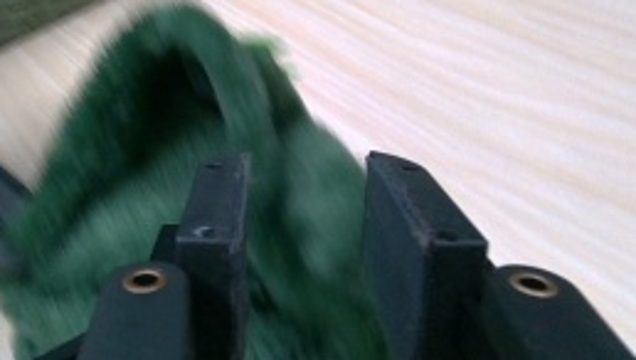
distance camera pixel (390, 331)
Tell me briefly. Looking through the camera, pixel (390, 331) is about 9.0 centimeters away.
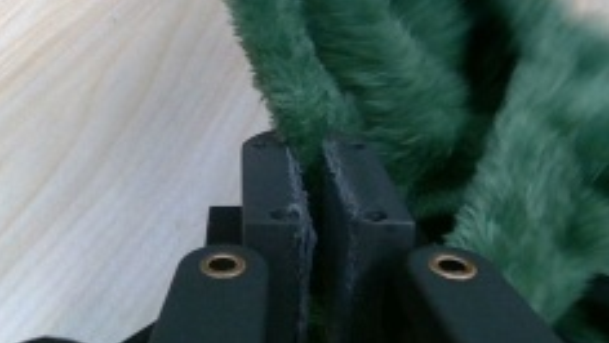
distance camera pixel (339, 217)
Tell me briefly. Looking through the camera, pixel (339, 217) is about 8.7 centimeters away.
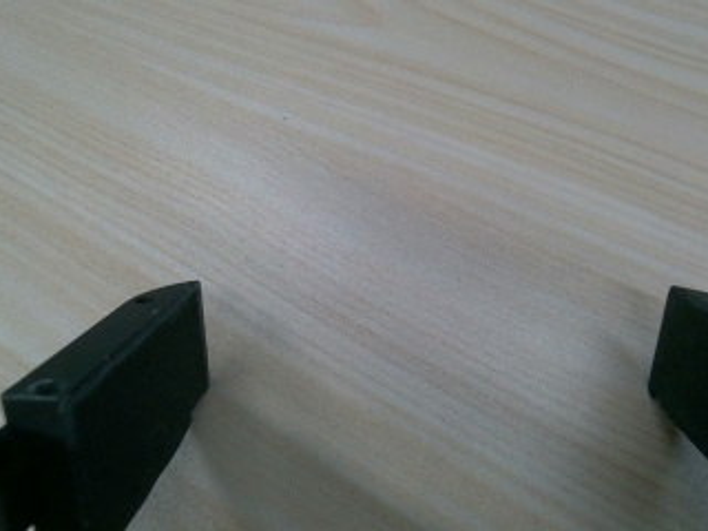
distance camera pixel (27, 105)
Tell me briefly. Looking through the camera, pixel (27, 105) is about 14.1 centimeters away.
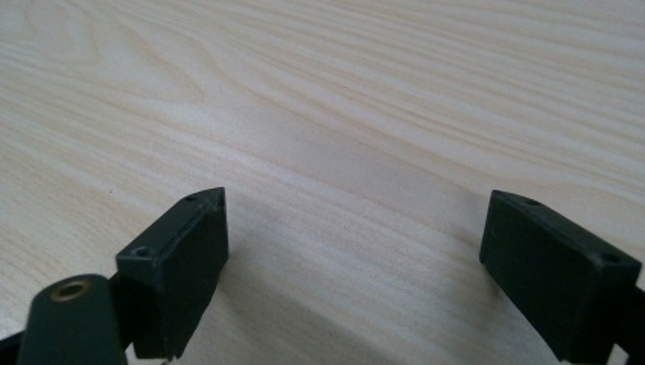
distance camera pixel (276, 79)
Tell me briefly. Looking through the camera, pixel (276, 79) is about 14.0 centimeters away.
